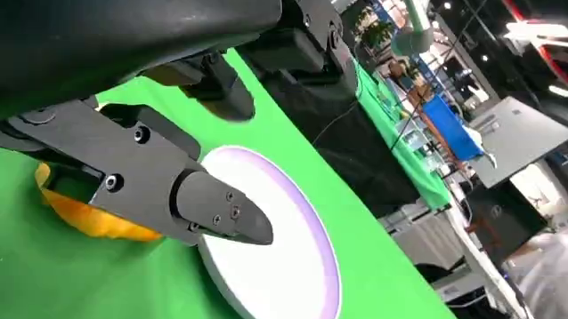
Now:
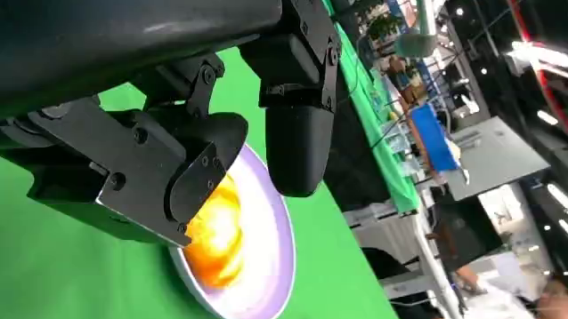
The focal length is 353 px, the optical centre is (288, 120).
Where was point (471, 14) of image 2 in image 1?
[459, 5]
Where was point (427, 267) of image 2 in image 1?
[474, 261]
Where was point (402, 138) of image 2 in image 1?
[419, 133]
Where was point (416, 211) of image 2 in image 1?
[449, 206]
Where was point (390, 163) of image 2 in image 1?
[412, 160]
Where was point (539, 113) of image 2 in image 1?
[551, 88]
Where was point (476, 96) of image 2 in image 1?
[483, 83]
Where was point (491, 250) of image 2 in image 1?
[536, 233]
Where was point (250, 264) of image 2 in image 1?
[294, 278]
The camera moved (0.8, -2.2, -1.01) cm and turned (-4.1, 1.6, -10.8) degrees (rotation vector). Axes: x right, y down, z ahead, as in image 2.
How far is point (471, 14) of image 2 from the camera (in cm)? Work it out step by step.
Match in image 1: (459, 5)
Lens distortion: small
Without the rotation = (459, 5) rotated by (4.1, -1.6, 10.8) degrees = (472, 12)
Parallax in y = 12 − 14 = -2 px, too small to triangulate
Depth ≈ 539.2 cm
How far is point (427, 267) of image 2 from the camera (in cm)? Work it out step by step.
Match in image 1: (474, 261)
Lens distortion: small
Without the rotation = (474, 261) rotated by (4.1, -1.6, 10.8) degrees = (431, 261)
Parallax in y = 261 − 267 = -6 px, too small to triangulate
Depth ≈ 125.0 cm
